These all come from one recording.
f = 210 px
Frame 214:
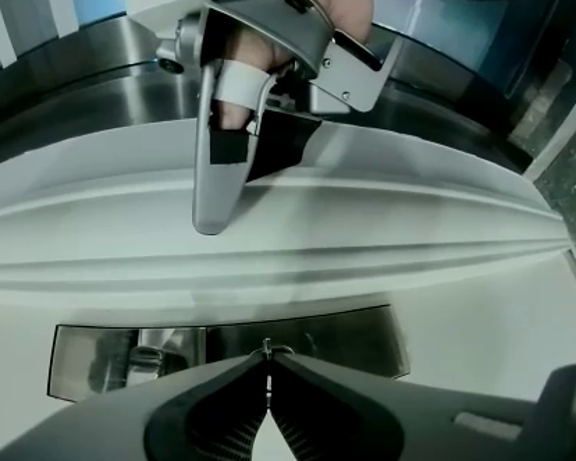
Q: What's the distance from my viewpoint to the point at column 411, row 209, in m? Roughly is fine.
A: 0.22 m.
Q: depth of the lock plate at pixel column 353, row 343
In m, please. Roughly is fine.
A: 0.16 m.
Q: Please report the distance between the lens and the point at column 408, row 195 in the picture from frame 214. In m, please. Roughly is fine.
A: 0.22 m.
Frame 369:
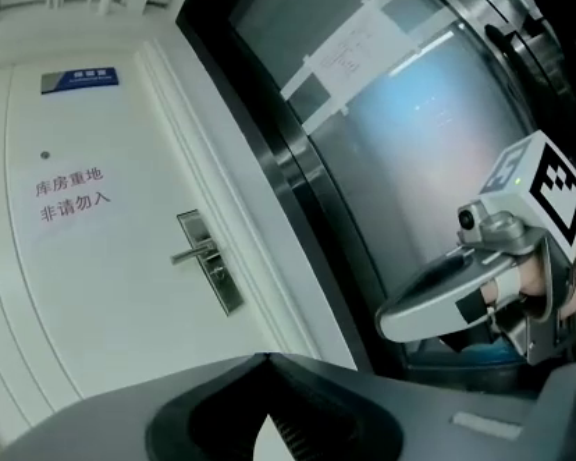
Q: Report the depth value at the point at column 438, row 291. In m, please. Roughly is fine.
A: 0.12 m.
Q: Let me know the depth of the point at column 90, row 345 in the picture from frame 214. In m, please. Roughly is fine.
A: 0.12 m.
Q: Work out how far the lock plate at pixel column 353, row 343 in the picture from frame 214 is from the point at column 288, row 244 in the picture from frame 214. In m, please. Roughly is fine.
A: 0.10 m.
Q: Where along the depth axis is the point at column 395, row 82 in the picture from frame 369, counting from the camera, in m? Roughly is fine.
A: 0.56 m.
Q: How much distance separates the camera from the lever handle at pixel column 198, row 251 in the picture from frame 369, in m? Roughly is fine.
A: 0.54 m.
